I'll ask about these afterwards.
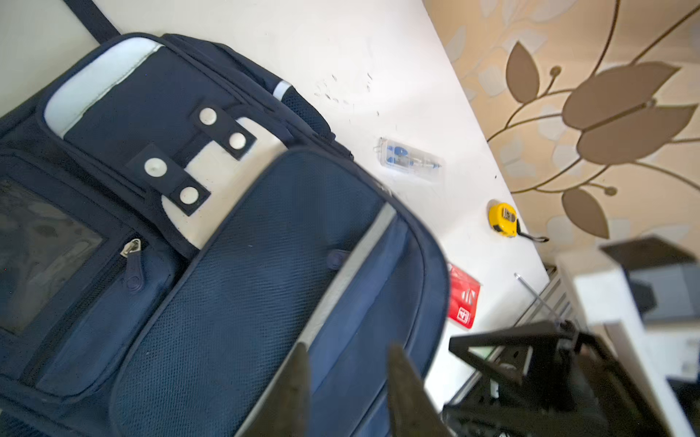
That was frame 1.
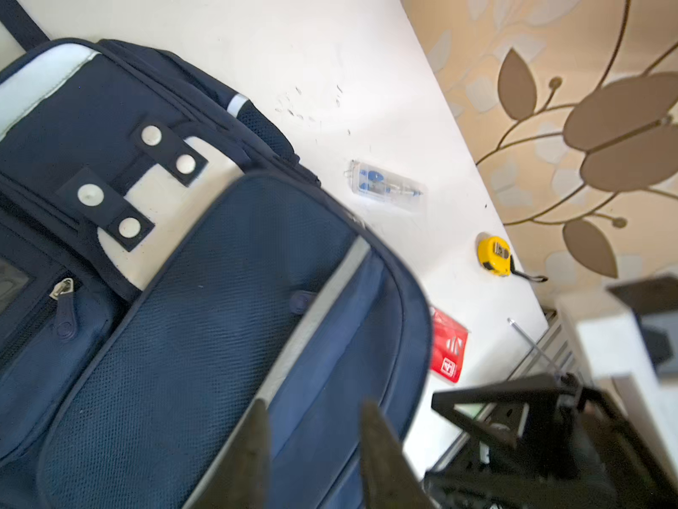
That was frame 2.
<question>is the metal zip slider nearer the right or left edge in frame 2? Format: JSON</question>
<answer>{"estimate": "left"}</answer>
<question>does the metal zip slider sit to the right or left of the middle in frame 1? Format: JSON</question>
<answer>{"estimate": "left"}</answer>
